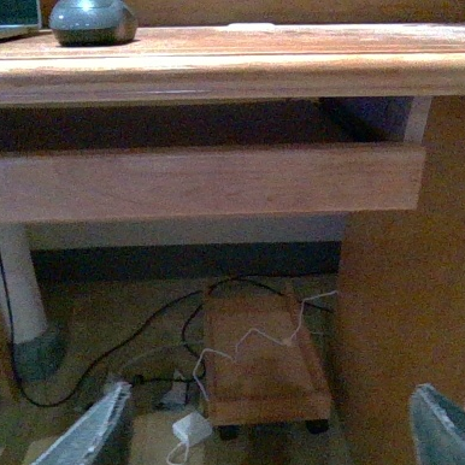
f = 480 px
[request] How long would a straight line from the mouse near (92, 21) to the white adapter near (192, 433) be in centimetres?
[reply] 85.9 cm
[request] Does the small low wooden trolley measure wider than 50 cm across?
[reply] No
[request] Which is nearer to us in this shot, the small low wooden trolley or the mouse?
[reply] The mouse
